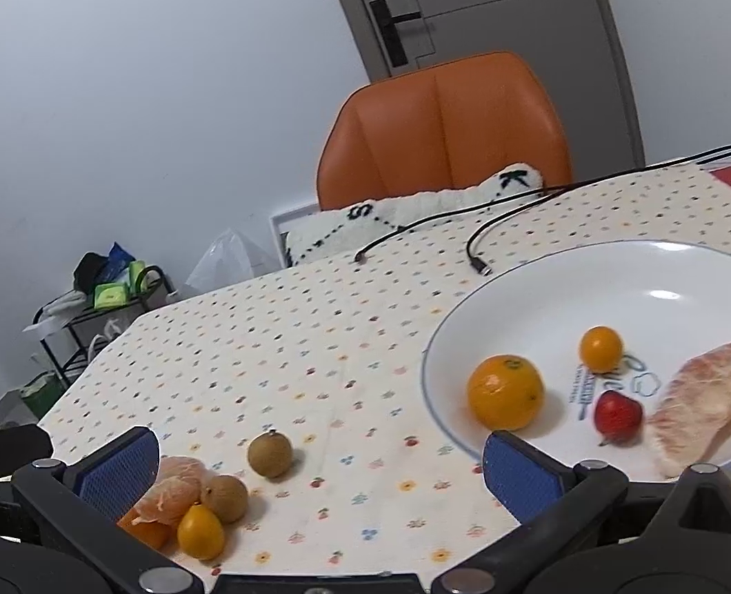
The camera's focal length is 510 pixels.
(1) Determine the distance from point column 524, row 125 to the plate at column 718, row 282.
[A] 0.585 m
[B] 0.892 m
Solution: A
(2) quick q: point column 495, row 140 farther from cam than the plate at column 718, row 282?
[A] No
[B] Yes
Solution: B
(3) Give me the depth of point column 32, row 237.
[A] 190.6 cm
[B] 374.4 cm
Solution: A
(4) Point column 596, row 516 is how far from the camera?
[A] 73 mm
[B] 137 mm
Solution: A
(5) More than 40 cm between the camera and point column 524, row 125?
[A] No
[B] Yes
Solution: B
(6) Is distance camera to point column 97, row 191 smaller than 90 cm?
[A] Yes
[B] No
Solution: B
